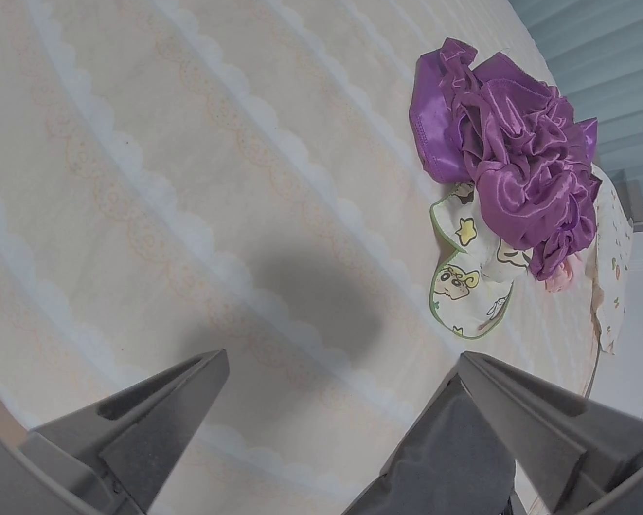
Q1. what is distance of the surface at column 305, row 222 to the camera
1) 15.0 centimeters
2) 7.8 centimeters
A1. 1

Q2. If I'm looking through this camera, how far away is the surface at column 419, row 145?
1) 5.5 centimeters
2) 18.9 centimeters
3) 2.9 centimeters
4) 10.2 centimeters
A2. 2

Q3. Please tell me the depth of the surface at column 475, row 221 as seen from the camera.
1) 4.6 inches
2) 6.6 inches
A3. 2

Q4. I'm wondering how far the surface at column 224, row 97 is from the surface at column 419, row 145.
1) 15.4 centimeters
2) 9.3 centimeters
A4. 1

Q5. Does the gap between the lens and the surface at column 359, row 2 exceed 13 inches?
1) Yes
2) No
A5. 2

